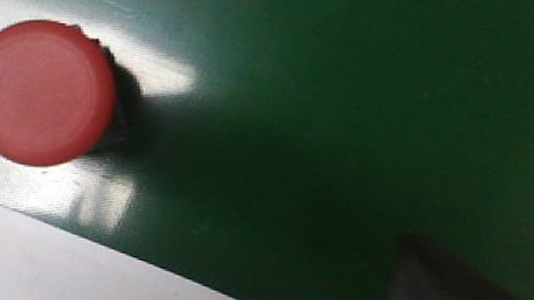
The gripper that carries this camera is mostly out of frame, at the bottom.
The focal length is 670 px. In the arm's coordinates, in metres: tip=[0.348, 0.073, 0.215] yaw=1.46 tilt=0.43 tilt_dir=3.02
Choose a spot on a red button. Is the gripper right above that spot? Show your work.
Red button: pixel (41, 91)
Spot straight below the gripper: (182, 220)
Gap right in the picture ≈ -0.028 m
Gap up in the picture ≈ 0.038 m
Picture right, in the arm's axes = (cos(yaw), sin(yaw)) = (cos(1.46), sin(1.46)) = (0.111, 0.994)
Picture up, in the arm's axes = (-sin(yaw), cos(yaw)) = (-0.994, 0.111)
Move = gap right × picture right + gap up × picture up = -0.028 × (0.111, 0.994) + 0.038 × (-0.994, 0.111) = (-0.041, -0.024) m
Target = tip + move = (0.348, 0.073) + (-0.041, -0.024) = (0.307, 0.049) m
Distance to move = √((-0.041)² + (-0.024)²) = 0.048 m
Lined up (within 0.02 m)? 0.048 ≥ 0.02, so no
